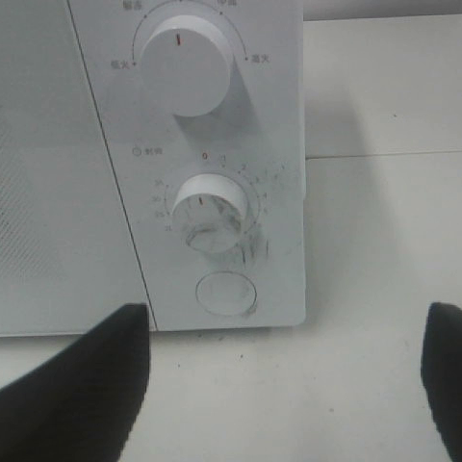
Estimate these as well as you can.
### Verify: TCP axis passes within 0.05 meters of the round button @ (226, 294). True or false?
False

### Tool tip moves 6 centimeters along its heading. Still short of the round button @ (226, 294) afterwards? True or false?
True

